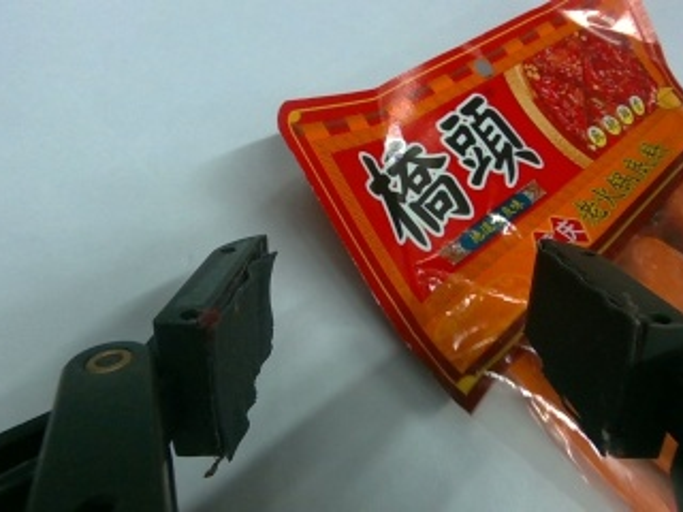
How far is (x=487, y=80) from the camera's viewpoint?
0.520 ft

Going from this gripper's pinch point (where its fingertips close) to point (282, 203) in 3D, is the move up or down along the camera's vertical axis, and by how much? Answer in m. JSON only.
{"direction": "up", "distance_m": 0.023}

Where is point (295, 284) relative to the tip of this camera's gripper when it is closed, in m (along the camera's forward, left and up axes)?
(0.010, 0.026, 0.000)

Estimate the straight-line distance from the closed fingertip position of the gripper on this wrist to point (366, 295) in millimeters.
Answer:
15

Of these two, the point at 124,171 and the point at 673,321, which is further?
the point at 124,171

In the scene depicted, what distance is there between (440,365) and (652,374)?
50mm

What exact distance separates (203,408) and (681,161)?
0.587ft

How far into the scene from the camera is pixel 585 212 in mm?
145

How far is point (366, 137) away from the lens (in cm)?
13.0

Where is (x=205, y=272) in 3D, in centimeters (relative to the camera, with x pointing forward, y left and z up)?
(8.2, 2.4, -0.3)

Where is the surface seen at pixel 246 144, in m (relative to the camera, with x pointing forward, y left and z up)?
(0.140, 0.028, 0.034)

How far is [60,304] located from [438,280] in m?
0.091

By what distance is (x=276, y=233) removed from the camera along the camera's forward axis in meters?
0.129

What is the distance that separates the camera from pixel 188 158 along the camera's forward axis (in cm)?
13.3

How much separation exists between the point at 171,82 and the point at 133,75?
11mm

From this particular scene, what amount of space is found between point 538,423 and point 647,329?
0.210 feet

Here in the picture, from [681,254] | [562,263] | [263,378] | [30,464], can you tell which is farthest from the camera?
[681,254]

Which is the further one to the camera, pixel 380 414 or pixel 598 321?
pixel 380 414

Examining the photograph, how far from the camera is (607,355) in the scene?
0.072 metres

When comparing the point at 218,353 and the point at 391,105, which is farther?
the point at 391,105

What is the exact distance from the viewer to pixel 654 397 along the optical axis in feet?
0.222

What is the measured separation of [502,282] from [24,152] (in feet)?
0.430

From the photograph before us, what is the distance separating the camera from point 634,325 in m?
0.066

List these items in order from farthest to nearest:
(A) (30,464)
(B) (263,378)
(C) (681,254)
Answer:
(C) (681,254) > (B) (263,378) > (A) (30,464)

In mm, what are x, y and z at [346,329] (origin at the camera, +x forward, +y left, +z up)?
(120, -1, -19)

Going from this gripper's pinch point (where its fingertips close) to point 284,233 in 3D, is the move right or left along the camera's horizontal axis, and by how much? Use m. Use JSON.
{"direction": "left", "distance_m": 0.029}

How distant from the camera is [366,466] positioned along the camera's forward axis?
0.106 m
